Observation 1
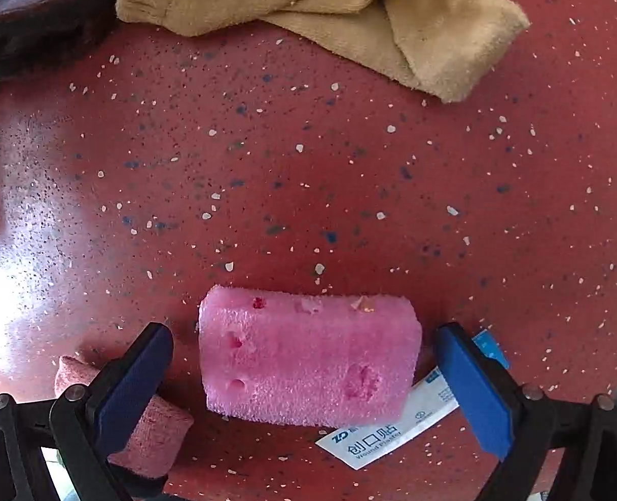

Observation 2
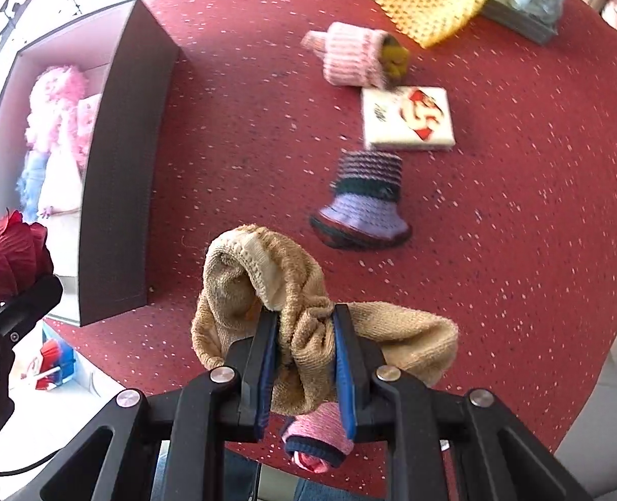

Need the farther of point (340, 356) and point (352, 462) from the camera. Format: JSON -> {"value": "point (352, 462)"}
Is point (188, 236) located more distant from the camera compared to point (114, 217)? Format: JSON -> {"value": true}
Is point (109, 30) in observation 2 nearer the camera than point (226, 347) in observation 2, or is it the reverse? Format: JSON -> {"value": "point (226, 347) in observation 2"}
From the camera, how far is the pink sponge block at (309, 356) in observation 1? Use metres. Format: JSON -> {"value_m": 0.09}
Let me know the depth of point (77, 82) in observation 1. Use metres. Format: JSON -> {"value_m": 0.09}
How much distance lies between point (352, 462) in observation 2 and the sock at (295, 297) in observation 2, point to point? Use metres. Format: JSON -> {"value_m": 0.25}
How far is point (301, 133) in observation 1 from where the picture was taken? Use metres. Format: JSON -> {"value_m": 0.10}
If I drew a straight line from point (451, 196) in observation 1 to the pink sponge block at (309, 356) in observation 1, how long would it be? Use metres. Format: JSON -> {"value_m": 0.07}
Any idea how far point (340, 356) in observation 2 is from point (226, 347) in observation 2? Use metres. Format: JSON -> {"value_m": 0.05}
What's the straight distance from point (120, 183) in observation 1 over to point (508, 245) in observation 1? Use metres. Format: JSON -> {"value_m": 0.15}
